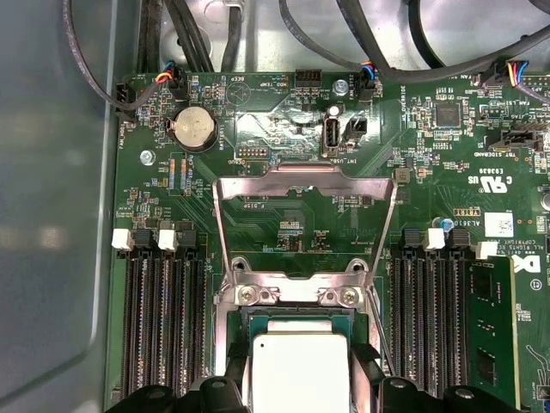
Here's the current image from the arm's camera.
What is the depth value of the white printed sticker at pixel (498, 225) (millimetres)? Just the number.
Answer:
159
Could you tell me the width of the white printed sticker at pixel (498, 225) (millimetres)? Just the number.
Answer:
13
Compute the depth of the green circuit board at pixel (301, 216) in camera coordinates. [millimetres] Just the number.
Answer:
163
